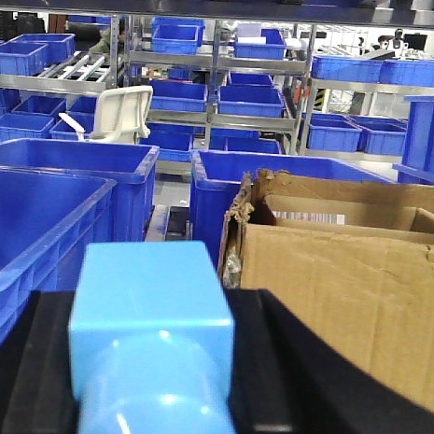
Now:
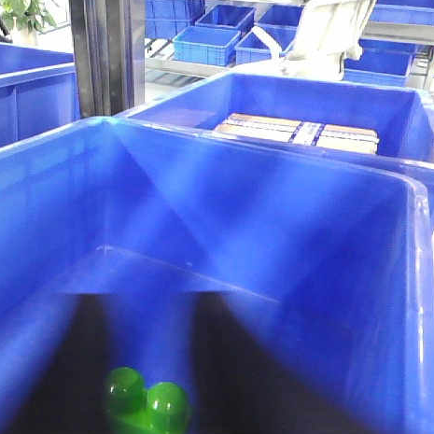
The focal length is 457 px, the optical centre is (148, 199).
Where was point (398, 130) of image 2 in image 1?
hidden
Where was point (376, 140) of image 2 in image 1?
hidden
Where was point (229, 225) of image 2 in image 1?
[12, 225]
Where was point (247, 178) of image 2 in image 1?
[20, 190]
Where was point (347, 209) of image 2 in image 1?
[80, 201]
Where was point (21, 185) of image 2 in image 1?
out of view
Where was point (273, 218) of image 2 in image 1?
[40, 215]
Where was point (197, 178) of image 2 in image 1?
out of view
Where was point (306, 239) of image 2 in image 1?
hidden
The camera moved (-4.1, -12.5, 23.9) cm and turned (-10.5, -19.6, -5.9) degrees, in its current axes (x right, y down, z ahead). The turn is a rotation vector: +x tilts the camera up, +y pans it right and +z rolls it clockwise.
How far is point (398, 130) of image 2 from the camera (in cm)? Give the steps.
Match in image 1: hidden, so can't triangulate
Depth by eye ~ 76.3 cm
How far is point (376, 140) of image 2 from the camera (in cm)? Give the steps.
Match in image 1: hidden, so can't triangulate
Depth by eye ~ 72.2 cm
